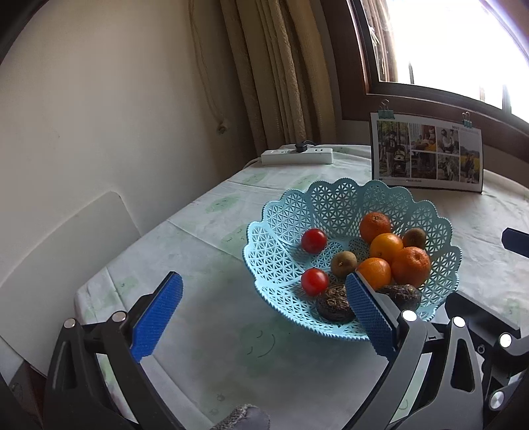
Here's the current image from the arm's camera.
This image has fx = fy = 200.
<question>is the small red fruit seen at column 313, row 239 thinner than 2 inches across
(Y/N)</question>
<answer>Y</answer>
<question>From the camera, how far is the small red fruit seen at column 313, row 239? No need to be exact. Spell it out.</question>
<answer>Nine inches</answer>
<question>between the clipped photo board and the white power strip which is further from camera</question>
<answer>The white power strip</answer>
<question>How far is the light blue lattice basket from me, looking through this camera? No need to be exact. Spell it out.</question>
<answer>Ten inches</answer>
